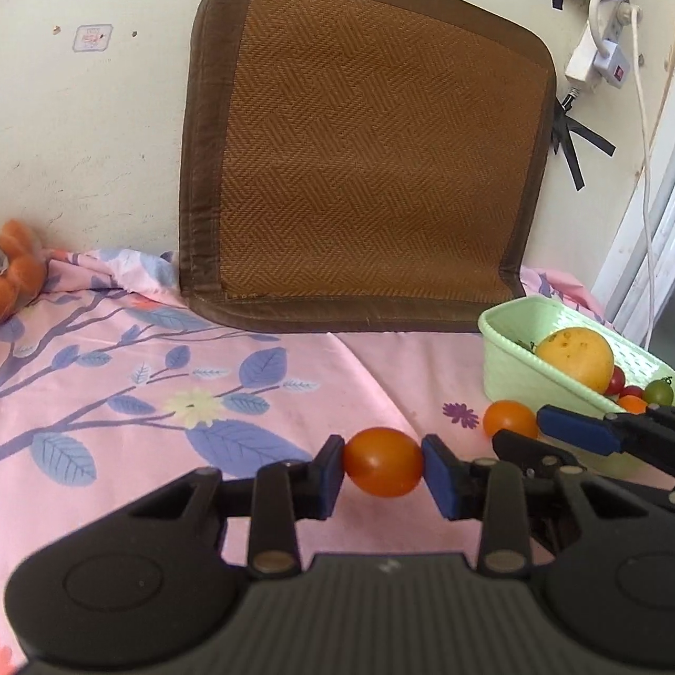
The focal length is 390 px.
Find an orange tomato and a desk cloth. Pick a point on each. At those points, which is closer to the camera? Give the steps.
Orange tomato: pixel (383, 460), depth ≈ 13.6 cm
Desk cloth: pixel (115, 412), depth ≈ 16.5 cm
Compare the depths: 13.6 < 16.5
Closer: orange tomato
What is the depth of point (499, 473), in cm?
9.5
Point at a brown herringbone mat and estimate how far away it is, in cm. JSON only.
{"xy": [369, 165], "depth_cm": 32.7}
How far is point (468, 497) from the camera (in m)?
0.101
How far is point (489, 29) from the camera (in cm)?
28.2
